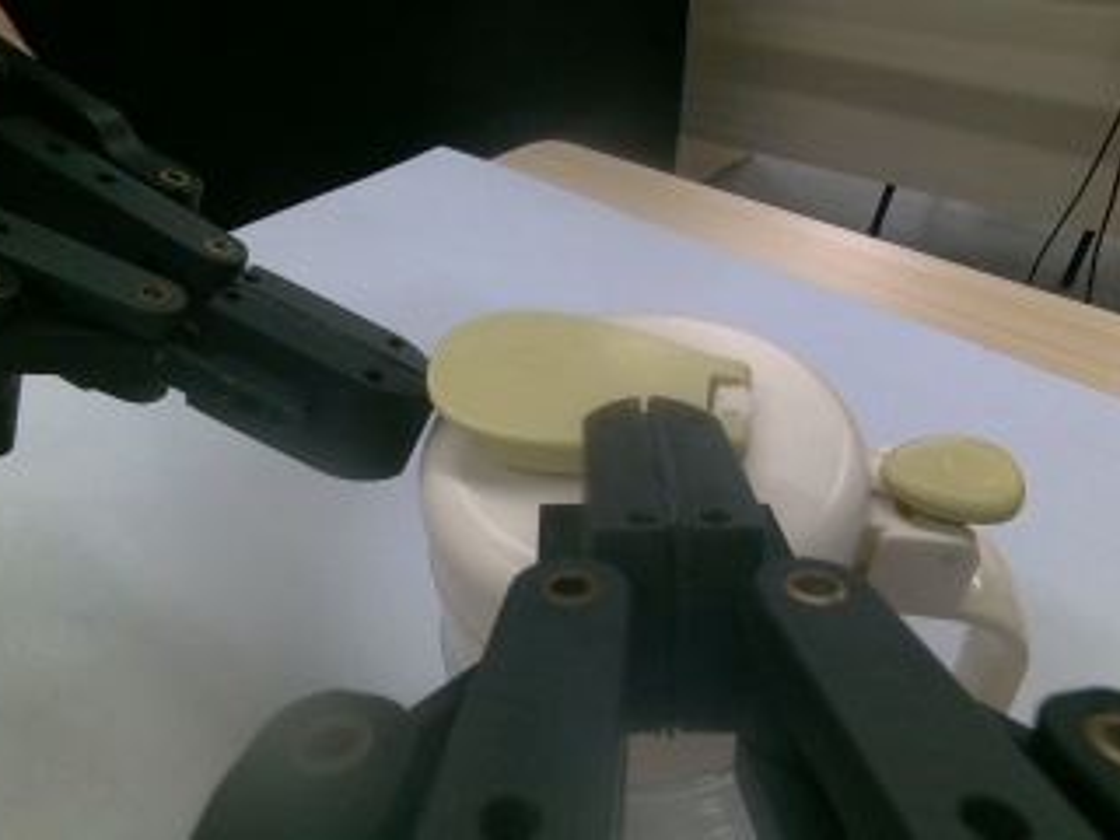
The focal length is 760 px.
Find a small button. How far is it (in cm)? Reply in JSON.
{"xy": [953, 477], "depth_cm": 12.1}
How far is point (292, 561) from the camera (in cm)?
26.3
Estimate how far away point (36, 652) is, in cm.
24.0
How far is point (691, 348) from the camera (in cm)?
12.9
